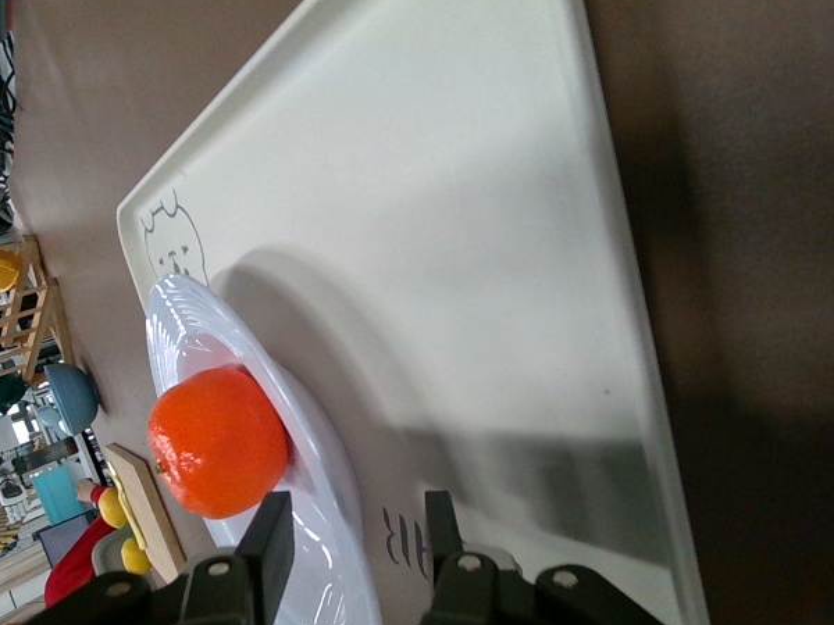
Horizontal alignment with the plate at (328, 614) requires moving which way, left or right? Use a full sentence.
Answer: With the gripper as reference, the plate at (328, 614) sits to the left.
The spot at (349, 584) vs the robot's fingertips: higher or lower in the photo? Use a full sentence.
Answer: In the photo, the spot at (349, 584) appears lower than the robot's fingertips.
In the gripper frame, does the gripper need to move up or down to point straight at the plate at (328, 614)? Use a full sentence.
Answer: To aim directly at the plate at (328, 614), the end effector must shift, in its own frame, down.
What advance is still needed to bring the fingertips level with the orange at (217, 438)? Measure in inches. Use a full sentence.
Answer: The forward offset of the orange at (217, 438) from the gripper's fingertips along the tool axis is 2.9 in.
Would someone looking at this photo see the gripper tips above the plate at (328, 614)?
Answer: Yes.
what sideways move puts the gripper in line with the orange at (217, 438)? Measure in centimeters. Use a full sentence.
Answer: Measured sideways from the fingers, the position of the orange at (217, 438) is 6.5 cm to the left.
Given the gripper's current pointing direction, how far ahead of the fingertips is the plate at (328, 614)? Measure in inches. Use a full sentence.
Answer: Projected onto the approach axis, the distance from the fingertips to the plate at (328, 614) comes to 2.7 in.
